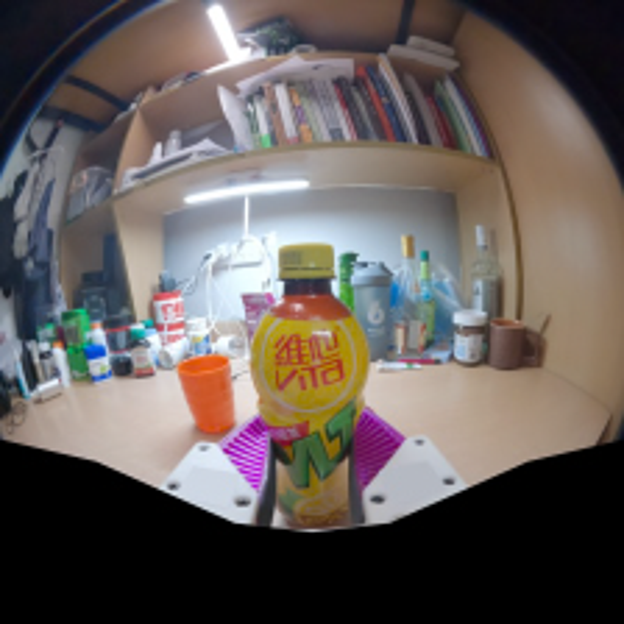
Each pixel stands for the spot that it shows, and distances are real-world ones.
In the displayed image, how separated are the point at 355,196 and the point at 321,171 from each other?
213 mm

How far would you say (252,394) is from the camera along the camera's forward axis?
401 mm

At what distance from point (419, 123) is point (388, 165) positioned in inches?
5.60

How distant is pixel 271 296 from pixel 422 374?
0.406m

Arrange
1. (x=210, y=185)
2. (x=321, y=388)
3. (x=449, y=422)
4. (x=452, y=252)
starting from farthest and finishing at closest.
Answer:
(x=452, y=252) > (x=210, y=185) > (x=449, y=422) > (x=321, y=388)

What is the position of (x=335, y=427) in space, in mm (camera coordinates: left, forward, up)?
(-10, 98, -51)

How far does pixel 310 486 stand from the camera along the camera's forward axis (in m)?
0.104

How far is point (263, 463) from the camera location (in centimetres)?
8.4

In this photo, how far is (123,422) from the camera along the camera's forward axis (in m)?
0.260

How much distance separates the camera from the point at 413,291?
50.1cm

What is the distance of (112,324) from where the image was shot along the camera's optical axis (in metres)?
0.495

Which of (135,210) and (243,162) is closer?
(243,162)

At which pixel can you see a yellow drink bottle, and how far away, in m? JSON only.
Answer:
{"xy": [305, 385], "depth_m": 0.091}

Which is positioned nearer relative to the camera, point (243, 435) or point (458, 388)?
point (243, 435)

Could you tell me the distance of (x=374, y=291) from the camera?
0.505 meters

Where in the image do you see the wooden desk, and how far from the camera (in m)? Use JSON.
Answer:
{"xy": [474, 413], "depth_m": 0.262}

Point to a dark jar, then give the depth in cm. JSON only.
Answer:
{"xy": [469, 338], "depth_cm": 42.3}

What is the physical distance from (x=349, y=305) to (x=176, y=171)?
0.532 m

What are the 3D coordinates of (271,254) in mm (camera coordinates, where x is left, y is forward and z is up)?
(137, 775, 182)

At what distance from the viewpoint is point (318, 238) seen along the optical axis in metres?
0.740

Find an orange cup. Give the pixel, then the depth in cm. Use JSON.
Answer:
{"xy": [210, 391], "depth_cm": 26.7}
